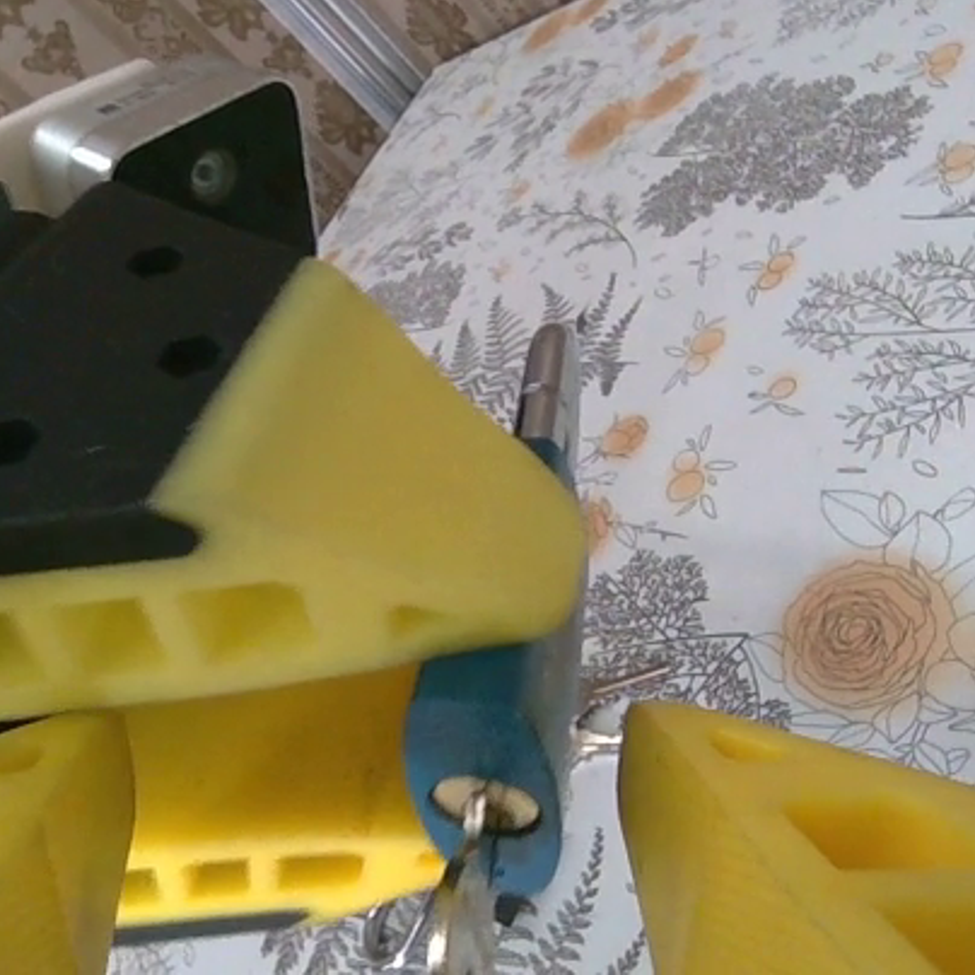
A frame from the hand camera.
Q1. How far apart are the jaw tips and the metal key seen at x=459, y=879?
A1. around 14 millimetres

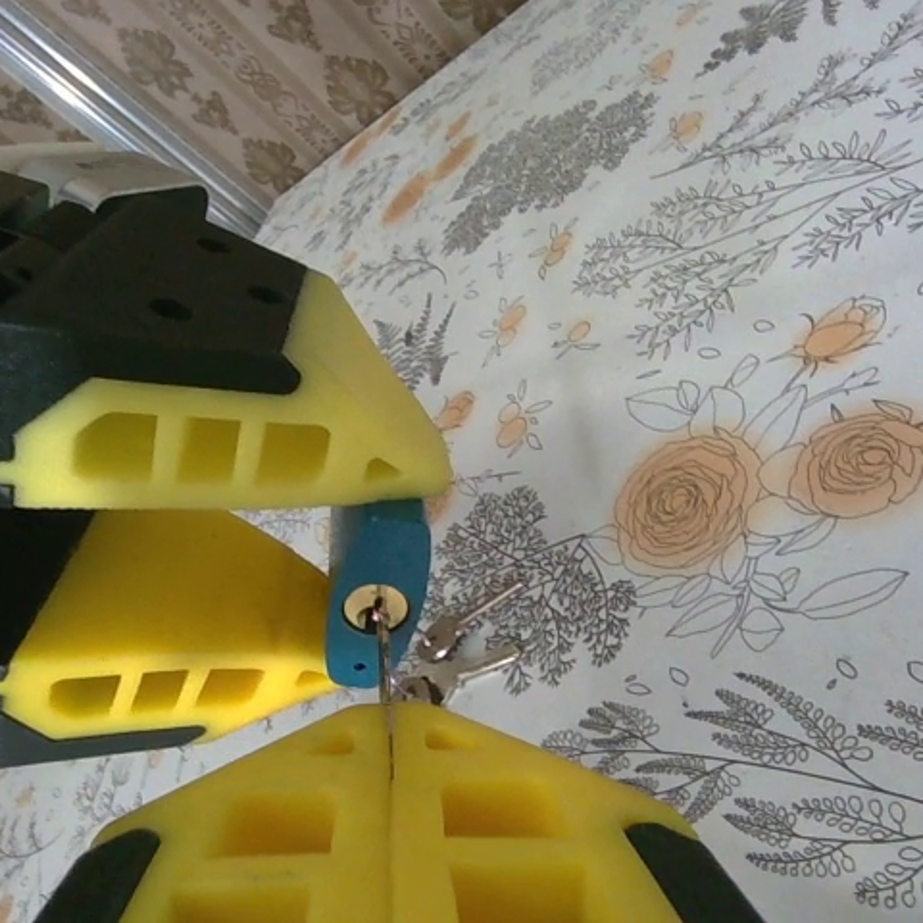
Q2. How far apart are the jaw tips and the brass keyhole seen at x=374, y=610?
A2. around 30 millimetres

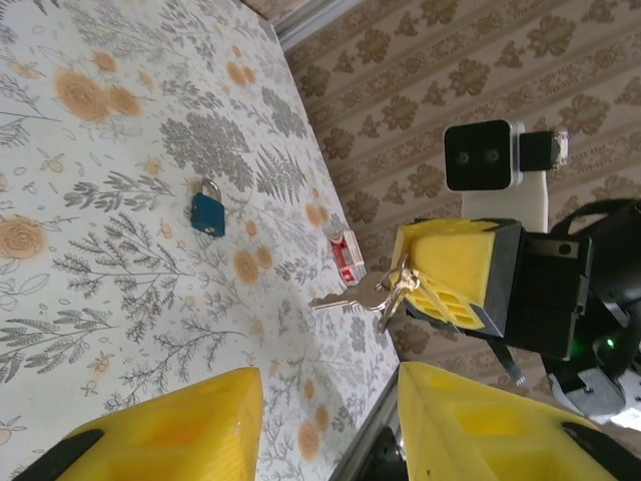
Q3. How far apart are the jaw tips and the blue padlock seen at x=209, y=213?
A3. around 331 millimetres

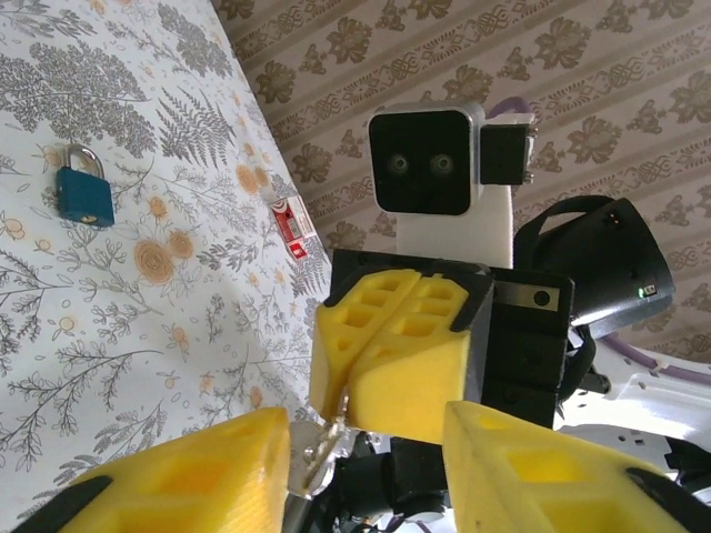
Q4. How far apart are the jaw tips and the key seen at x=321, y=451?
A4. around 20 millimetres

